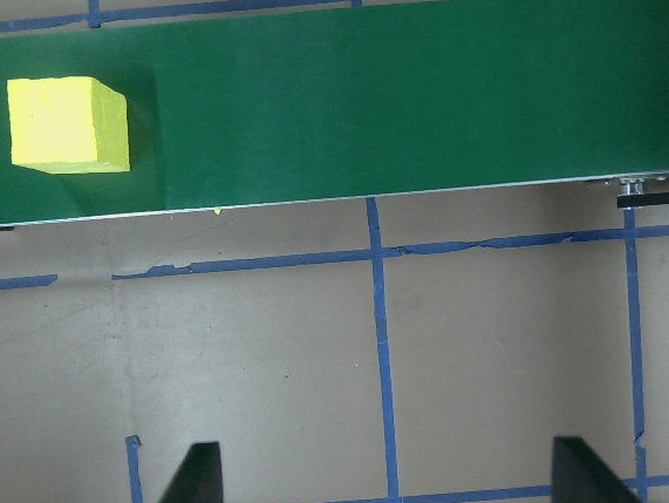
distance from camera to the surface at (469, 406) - 51.7 centimeters.
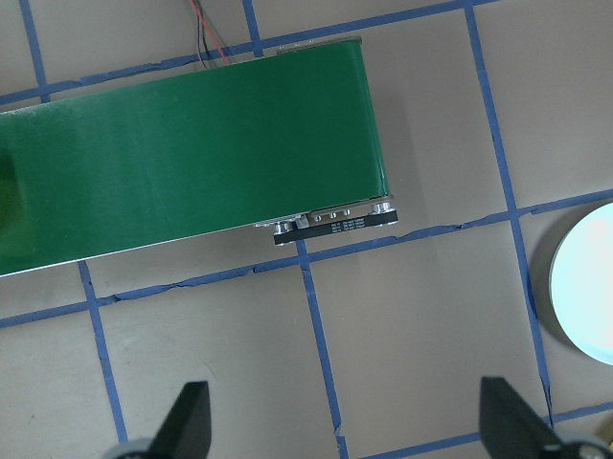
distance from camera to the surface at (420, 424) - 50.5 centimeters.
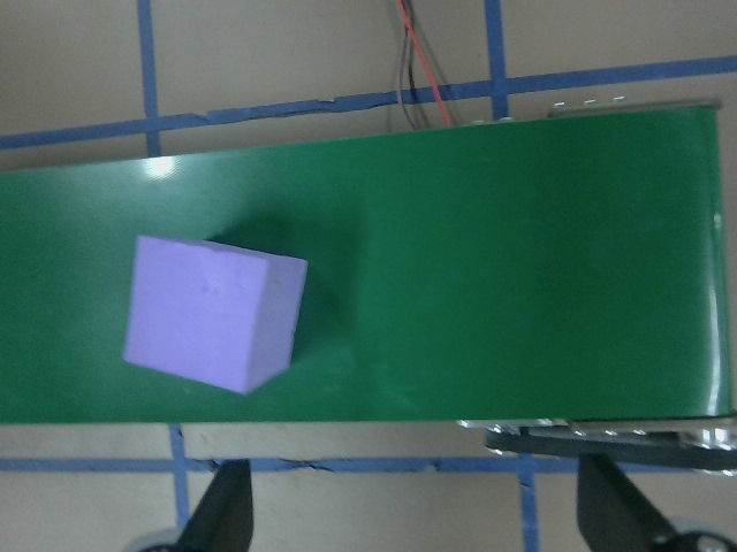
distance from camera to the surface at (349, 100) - 35.1 centimeters.
